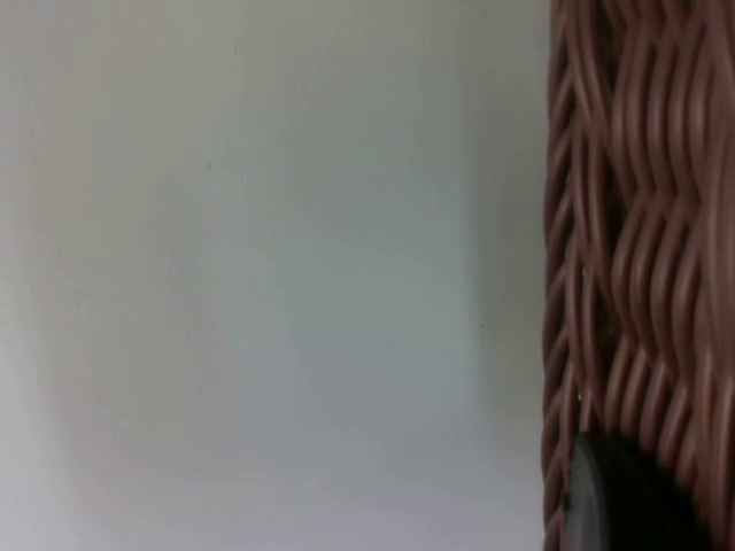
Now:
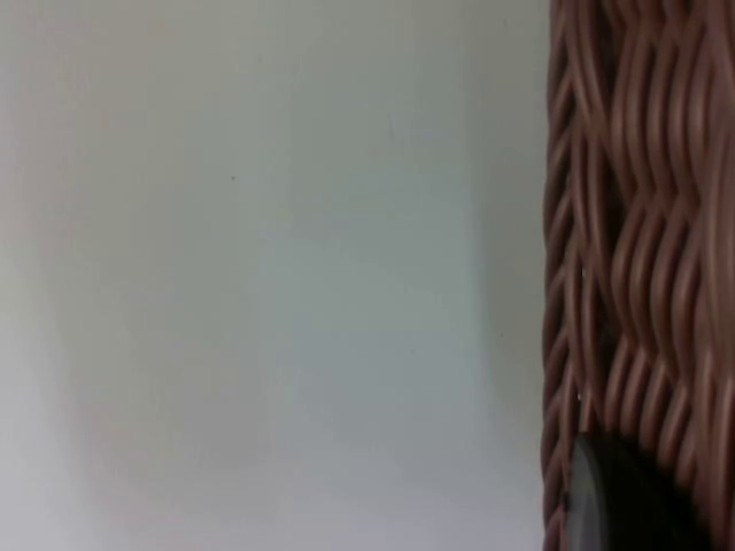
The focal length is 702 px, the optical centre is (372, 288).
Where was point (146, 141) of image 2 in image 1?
[120, 127]
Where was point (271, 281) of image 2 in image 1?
[249, 271]
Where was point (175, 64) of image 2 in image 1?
[150, 49]
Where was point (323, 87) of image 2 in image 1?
[302, 74]
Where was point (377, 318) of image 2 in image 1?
[356, 309]
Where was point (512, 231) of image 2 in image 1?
[493, 222]
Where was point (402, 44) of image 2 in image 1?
[382, 31]
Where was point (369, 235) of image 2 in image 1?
[348, 225]
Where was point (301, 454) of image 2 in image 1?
[279, 445]
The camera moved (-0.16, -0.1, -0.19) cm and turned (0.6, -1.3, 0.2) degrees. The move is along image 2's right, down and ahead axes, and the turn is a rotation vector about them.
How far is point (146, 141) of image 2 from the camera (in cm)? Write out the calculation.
Same point in image 1: (120, 127)
Lens distortion: small
Without the rotation = (120, 127) rotated by (-0.6, 1.3, -0.2) degrees = (138, 137)
Shift in x = 138 − 146 = -8 px, too small to triangulate
Estimated depth ≈ 23.8 cm
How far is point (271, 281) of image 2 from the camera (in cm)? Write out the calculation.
Same point in image 1: (249, 271)
Lens distortion: small
Without the rotation = (249, 271) rotated by (-0.6, 1.3, -0.2) degrees = (265, 279)
Shift in x = 265 − 271 = -6 px, too small to triangulate
Estimated depth ≈ 26.1 cm
